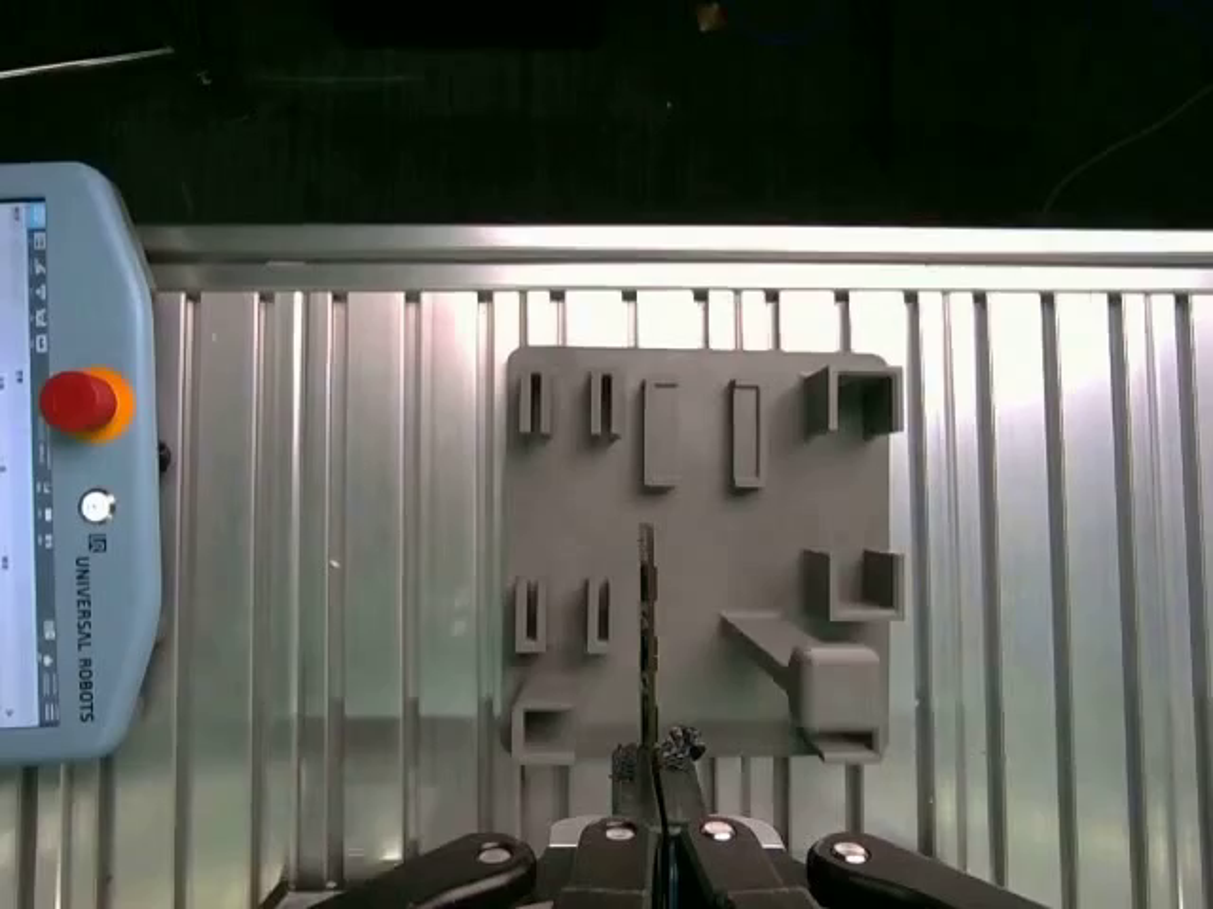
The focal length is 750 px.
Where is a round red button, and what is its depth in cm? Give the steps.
Position in the image: (78, 402)
Edge pixels: (78, 372), (78, 430)
Apparent size = 430 - 372 = 58 px
Real size ≈ 2.7 cm
Distance = focal length × real size / apparent size = 750 × 2.7 / 58 = 34.9 cm
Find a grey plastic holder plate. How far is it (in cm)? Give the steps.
Position in the image: (751, 455)
Edge pixels: (507, 555), (901, 561)
Apparent size = √((901 - 507)² + (561 - 555)²) = 394 px
Real size ≈ 20.1 cm
Distance = focal length × real size / apparent size = 750 × 20.1 / 394 = 38.3 cm
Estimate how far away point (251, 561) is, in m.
0.400
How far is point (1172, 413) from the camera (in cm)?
42.6
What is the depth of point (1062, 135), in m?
1.299
